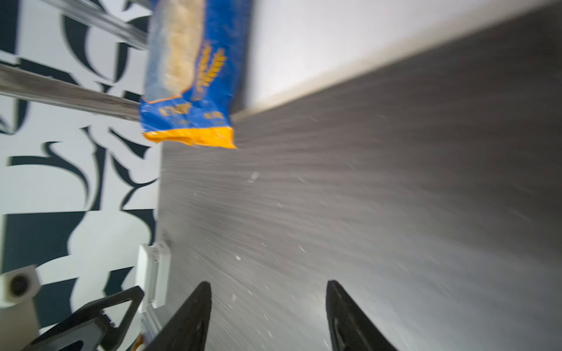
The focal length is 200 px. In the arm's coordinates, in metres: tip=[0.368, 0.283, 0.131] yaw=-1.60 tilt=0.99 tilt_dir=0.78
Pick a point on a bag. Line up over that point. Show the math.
Bag: at (198, 29)
Going straight down, the gripper lands at: (363, 253)
Error right in the image: about -0.093 m
Error up in the image: about 0.194 m
Image right, in the arm's axes = (cos(yaw), sin(yaw)) = (cos(-1.60), sin(-1.60)) = (-0.029, -1.000)
Image up, in the arm's axes = (-sin(yaw), cos(yaw)) = (1.000, -0.029)
Move = error right * image right + error up * image up = -0.093 * (-0.029, -1.000) + 0.194 * (1.000, -0.029) = (0.197, 0.087) m
Goal = tip + move = (0.368, 0.283) + (0.197, 0.087) = (0.565, 0.370) m
Distance to move = sqrt(0.197^2 + 0.087^2) = 0.215 m
Already lined up (within 0.02 m)? 0.215 >= 0.02, so no
